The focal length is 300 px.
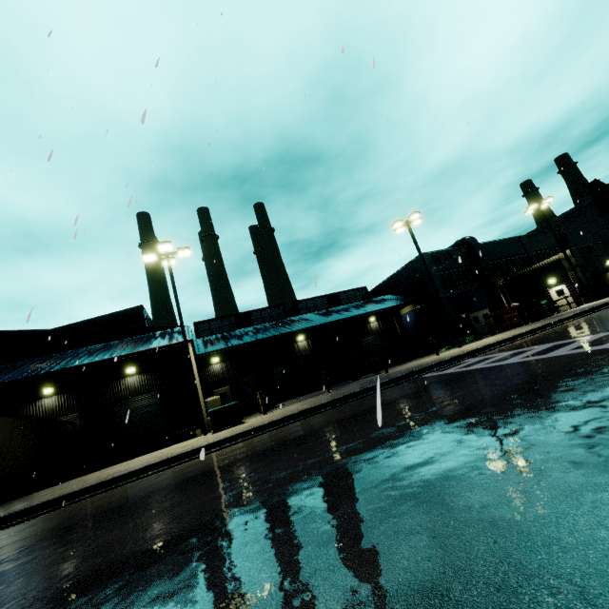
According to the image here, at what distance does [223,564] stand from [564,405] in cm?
454

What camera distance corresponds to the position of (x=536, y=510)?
7.10 feet

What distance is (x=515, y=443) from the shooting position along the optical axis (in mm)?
3379

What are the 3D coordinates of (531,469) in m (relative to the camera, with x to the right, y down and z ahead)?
(2.04, 1.48, 2.73)

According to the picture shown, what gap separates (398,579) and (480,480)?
4.56 feet

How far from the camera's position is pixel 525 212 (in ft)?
95.6

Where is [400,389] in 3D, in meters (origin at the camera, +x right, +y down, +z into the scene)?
(3.47, 3.09, 11.06)

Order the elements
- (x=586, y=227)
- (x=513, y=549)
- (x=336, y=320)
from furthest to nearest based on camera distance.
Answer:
(x=586, y=227), (x=336, y=320), (x=513, y=549)

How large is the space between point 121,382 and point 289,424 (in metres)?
17.1

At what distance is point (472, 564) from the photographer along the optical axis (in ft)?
6.08

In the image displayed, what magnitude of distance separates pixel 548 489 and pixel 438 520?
34.7 inches

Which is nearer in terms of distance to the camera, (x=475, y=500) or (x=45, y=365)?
(x=475, y=500)

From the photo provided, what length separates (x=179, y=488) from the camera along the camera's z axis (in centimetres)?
638

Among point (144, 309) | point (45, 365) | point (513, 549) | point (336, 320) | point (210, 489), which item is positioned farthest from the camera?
point (336, 320)

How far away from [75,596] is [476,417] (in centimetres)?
544

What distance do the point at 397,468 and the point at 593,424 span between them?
2.13 metres

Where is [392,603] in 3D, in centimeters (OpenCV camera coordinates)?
(51, 172, 175)

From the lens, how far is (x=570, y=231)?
5700 centimetres

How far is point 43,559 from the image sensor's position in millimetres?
4523

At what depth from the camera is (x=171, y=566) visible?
3047mm

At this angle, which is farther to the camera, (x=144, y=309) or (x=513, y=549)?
(x=144, y=309)

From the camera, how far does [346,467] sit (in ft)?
14.3

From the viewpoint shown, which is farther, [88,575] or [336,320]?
[336,320]
